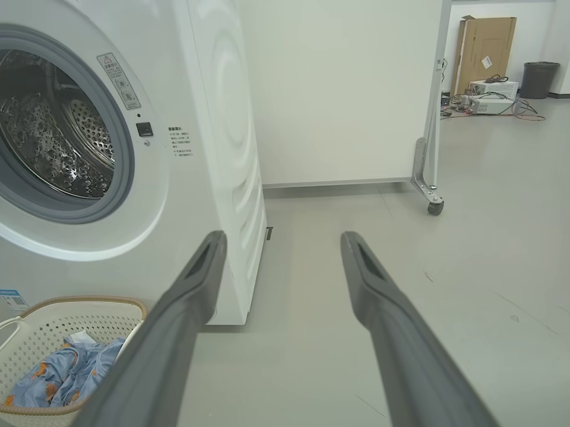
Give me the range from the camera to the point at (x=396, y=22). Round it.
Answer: 0.91 m.
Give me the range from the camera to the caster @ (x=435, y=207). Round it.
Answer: 1.03 m.
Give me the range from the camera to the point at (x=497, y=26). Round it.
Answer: 2.56 m.
